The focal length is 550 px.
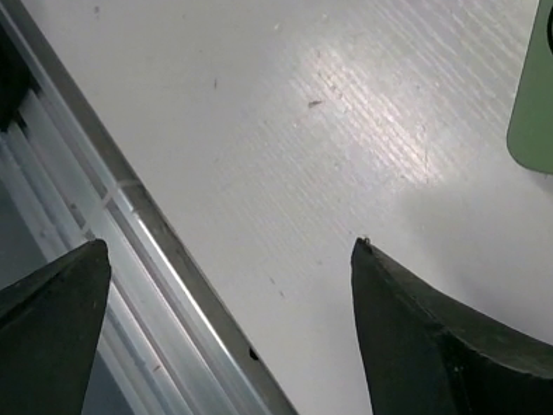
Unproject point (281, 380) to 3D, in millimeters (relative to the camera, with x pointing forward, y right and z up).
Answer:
(277, 2, -86)

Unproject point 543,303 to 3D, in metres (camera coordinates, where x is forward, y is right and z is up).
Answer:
(0.209, 0.098, -0.035)

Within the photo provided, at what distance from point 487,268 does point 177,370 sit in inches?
7.09

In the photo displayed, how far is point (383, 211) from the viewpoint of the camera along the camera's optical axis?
0.785ft

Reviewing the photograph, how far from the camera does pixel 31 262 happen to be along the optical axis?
0.378m

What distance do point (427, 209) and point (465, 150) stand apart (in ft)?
0.092

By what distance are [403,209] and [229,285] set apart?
10.3cm

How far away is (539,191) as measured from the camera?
0.206m

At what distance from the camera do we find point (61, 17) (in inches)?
13.50

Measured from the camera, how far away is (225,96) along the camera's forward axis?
0.278 metres

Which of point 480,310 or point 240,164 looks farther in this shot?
point 240,164

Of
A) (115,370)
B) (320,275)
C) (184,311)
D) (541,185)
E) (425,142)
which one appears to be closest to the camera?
(541,185)

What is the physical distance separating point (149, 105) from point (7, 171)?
147mm

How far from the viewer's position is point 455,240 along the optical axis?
22.4cm

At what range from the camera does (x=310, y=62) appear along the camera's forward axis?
25.1 cm

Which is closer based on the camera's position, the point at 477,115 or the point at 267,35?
the point at 477,115

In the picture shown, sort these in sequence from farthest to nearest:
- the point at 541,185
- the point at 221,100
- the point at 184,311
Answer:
the point at 184,311
the point at 221,100
the point at 541,185

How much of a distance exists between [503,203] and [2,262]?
345mm

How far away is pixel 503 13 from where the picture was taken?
206mm

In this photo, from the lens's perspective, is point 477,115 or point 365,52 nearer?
point 477,115

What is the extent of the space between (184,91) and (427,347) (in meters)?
0.235

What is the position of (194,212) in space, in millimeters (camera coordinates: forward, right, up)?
(297, -45, -3)

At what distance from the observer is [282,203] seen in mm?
266
